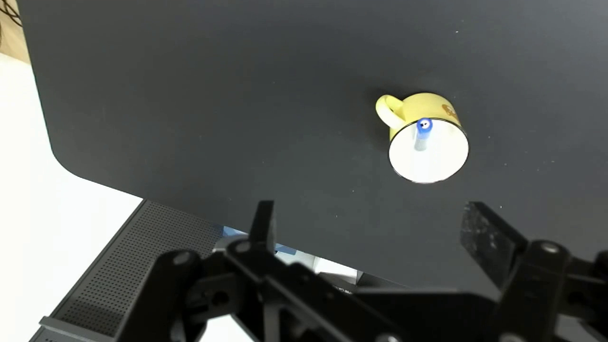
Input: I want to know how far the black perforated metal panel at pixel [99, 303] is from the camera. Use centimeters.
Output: 97.0 cm
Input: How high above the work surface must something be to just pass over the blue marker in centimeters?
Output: 10.7 cm
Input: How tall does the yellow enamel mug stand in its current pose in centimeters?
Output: 10.6 cm
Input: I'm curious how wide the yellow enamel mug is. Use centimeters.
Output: 8.1 cm
